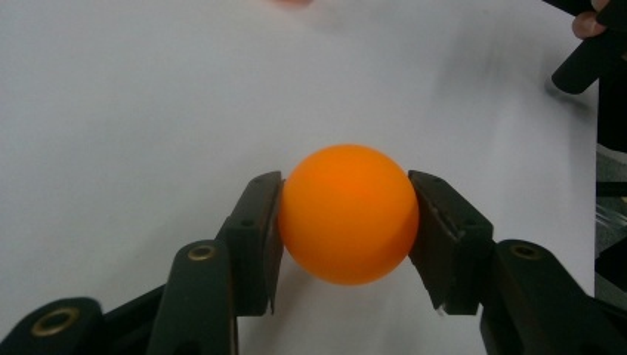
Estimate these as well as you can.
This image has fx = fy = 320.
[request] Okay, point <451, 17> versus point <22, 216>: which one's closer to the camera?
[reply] point <22, 216>
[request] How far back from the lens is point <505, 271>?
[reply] ~61 mm
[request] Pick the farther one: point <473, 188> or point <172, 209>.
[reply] point <473, 188>
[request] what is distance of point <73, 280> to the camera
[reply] ~113 mm
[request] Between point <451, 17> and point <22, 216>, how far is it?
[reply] ~317 mm
